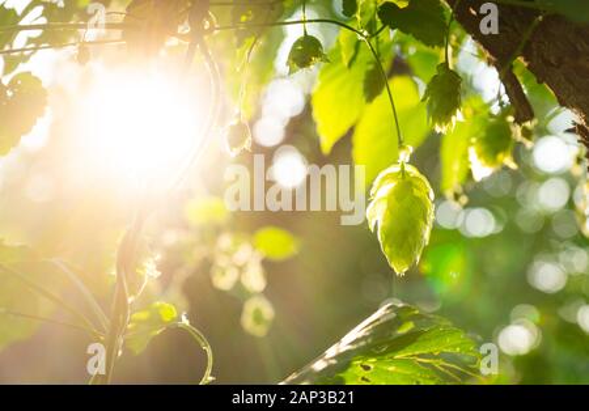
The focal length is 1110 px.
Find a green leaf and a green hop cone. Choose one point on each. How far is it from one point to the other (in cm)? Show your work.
Green leaf: pixel (397, 351), depth ~ 45.0 cm
Green hop cone: pixel (401, 215), depth ~ 42.1 cm
Gap across the image ~ 5.6 cm
Depth gap = 45.0 - 42.1 = 2.9 cm
Straight-line distance = sqrt(gap across the image**2 + depth gap**2) = sqrt(5.6**2 + 2.9**2) = 6.3 cm
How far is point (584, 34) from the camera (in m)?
0.416
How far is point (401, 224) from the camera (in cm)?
41.9
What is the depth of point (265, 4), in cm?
47.6
